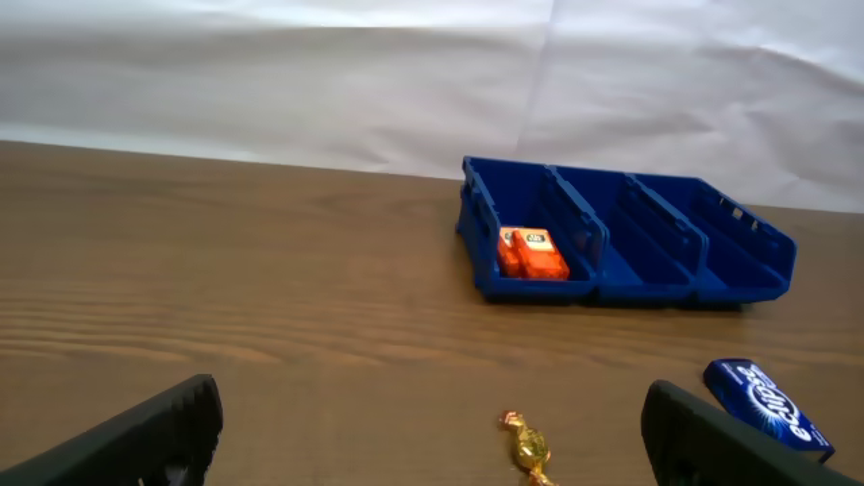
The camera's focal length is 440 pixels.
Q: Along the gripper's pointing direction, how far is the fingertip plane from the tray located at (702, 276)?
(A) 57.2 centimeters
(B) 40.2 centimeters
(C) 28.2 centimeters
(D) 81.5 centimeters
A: (C)
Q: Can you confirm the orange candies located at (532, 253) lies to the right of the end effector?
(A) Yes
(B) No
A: (A)
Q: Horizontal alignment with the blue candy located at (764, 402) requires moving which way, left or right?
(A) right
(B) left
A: (A)
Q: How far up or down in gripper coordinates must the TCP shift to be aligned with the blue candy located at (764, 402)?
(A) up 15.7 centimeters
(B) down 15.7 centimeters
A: (B)
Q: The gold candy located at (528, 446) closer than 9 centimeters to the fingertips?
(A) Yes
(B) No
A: (B)
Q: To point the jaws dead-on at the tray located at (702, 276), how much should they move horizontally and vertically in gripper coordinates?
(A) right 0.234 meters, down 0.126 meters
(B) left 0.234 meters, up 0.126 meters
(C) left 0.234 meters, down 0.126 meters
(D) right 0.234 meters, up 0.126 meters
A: (A)
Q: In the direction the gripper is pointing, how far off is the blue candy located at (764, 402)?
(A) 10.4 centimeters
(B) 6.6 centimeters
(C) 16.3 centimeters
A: (C)
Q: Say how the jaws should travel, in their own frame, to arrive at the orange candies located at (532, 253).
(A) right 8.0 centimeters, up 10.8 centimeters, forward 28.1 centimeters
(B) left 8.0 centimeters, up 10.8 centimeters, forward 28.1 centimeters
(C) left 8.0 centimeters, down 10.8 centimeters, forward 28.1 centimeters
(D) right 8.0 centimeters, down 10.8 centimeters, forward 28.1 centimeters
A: (D)
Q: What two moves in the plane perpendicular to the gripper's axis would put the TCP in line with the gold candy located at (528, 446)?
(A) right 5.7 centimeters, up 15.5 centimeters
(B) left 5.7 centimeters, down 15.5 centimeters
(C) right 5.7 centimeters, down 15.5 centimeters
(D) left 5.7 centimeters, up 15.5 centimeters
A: (C)
